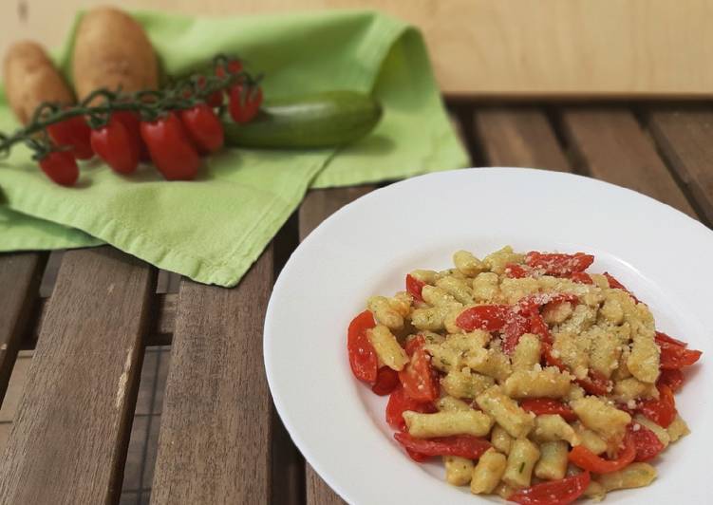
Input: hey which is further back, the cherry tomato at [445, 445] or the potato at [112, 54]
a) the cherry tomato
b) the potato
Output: b
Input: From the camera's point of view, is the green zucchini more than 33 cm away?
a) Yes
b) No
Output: a
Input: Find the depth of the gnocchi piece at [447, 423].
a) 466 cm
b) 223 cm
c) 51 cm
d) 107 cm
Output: c
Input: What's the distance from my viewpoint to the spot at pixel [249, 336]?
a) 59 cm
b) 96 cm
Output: a
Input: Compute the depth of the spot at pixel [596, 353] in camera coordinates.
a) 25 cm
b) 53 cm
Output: b
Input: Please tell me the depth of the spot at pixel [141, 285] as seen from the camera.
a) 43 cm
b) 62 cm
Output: b
